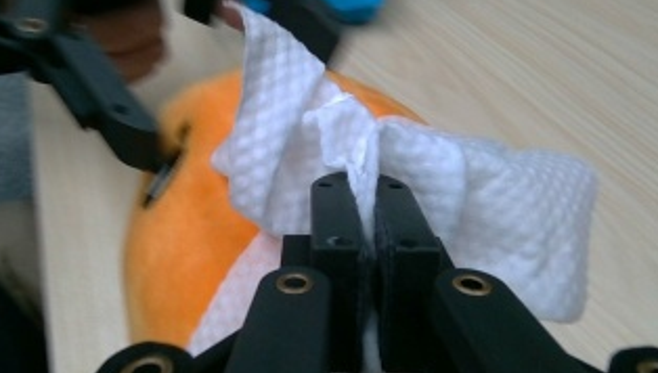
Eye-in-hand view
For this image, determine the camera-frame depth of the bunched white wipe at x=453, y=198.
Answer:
That's 10.4 centimeters.
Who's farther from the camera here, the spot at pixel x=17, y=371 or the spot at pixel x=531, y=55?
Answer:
the spot at pixel x=531, y=55
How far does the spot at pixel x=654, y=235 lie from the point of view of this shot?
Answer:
I'd say 22.0 centimeters.
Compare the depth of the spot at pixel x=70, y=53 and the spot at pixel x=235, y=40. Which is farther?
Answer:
The spot at pixel x=235, y=40 is more distant.
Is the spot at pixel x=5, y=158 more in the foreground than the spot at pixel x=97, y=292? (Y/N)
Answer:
N.
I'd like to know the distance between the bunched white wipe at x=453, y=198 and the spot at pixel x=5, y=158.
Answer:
I'd say 143.1 centimeters.
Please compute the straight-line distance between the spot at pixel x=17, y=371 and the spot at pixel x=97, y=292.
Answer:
Just about 10.1 centimeters.
